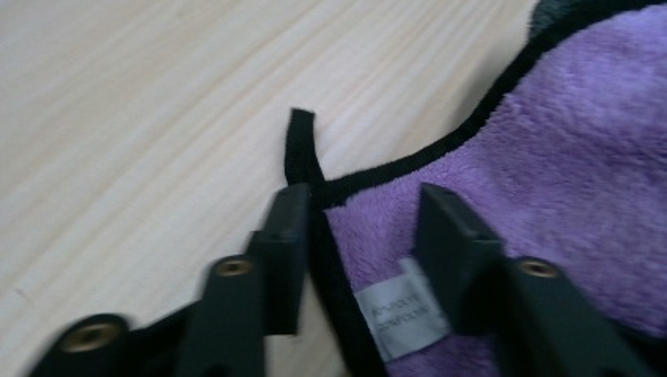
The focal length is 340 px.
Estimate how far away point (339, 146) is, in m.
0.131
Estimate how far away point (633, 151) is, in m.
0.086
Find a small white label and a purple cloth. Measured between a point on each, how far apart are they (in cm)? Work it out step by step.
Small white label: pixel (406, 321), depth ≈ 8.3 cm
Purple cloth: pixel (559, 170), depth ≈ 9.5 cm
Difference across the image ≈ 5.9 cm
Depth difference = 9.5 - 8.3 = 1.2 cm
Total distance = sqrt(difference across the image^2 + depth difference^2) = sqrt(5.9^2 + 1.2^2) = 6.0 cm
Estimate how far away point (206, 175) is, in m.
0.129
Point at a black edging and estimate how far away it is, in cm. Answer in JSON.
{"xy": [332, 192], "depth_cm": 10.3}
